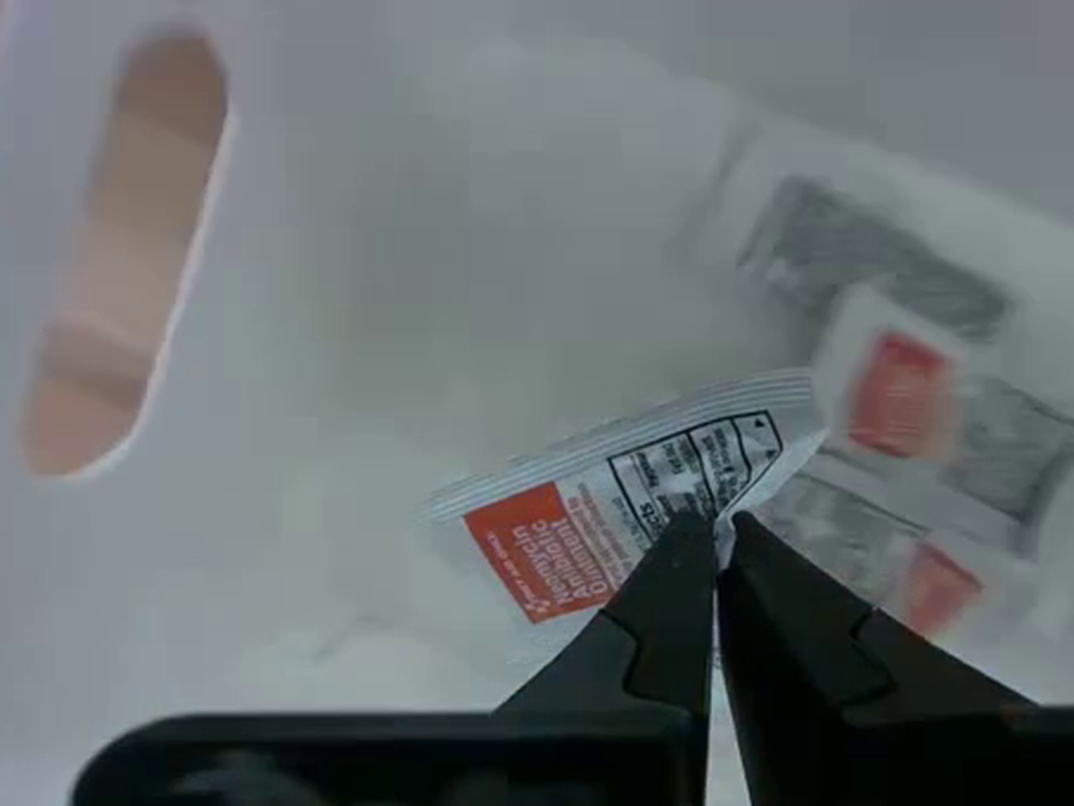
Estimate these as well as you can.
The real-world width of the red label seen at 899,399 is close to 1.7cm.
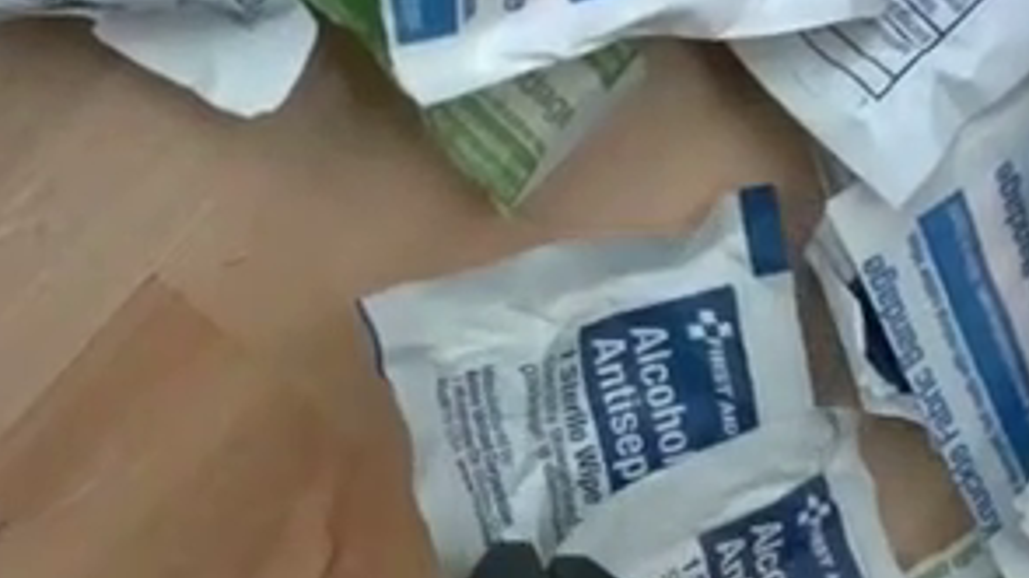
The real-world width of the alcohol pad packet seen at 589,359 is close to 2.6cm.
